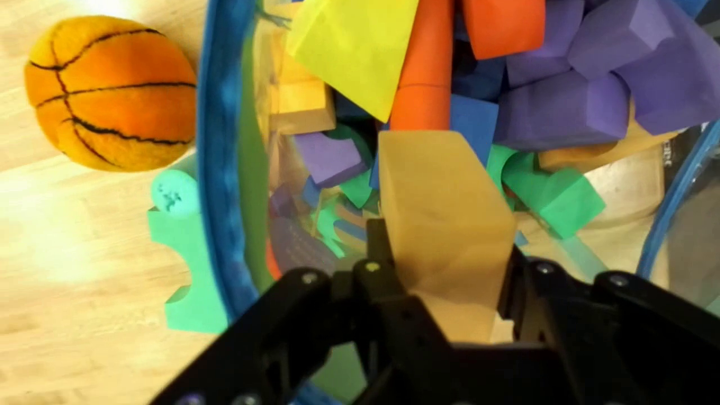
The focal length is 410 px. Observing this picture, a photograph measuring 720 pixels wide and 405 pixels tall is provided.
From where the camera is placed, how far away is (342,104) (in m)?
0.280

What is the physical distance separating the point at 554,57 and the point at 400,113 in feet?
0.323

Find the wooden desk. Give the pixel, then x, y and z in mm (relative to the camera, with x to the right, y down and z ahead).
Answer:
(85, 337), at (-372, 183, 558)

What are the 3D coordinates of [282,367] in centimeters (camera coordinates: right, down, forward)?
(-1.8, 3.8, 9.6)

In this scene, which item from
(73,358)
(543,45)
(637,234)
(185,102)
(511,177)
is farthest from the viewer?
(73,358)

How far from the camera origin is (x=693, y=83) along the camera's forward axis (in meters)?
0.227

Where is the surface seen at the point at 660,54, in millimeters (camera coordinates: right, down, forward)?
(168, -83, 231)

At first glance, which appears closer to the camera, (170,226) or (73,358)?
(170,226)

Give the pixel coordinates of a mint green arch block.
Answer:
(205, 281)

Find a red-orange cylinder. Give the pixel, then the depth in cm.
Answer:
(424, 93), 24.3 cm

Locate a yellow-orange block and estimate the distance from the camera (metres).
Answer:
(444, 208), 0.134 metres

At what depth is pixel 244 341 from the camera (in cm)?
9.2

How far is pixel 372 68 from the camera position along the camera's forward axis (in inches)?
9.08

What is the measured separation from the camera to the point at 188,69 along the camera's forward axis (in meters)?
0.371

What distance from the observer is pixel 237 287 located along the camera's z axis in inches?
7.22

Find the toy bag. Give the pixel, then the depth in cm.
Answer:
[228,141], 15.8 cm

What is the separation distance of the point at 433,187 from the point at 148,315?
1.677 ft

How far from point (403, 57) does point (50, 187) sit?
18.08 inches

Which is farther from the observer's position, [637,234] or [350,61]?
[637,234]

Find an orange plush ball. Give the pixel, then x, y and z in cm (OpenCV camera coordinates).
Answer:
(113, 93), at (-19.2, -8.5, 32.1)

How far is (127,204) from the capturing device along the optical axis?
475 mm

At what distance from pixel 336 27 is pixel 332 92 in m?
0.061

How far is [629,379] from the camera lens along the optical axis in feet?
0.247
